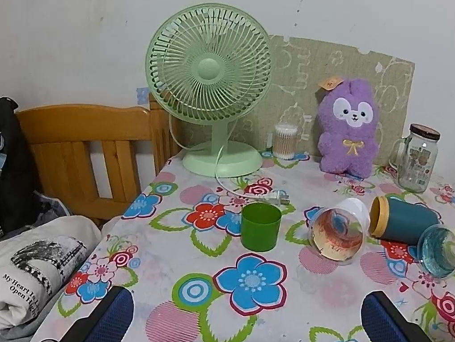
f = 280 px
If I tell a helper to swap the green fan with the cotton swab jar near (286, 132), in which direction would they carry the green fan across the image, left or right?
Right
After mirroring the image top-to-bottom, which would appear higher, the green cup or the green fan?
The green cup
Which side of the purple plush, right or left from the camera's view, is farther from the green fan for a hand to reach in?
Right
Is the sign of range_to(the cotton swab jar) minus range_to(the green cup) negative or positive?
Positive
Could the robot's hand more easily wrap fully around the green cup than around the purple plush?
Yes
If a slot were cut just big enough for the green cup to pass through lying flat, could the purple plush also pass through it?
No
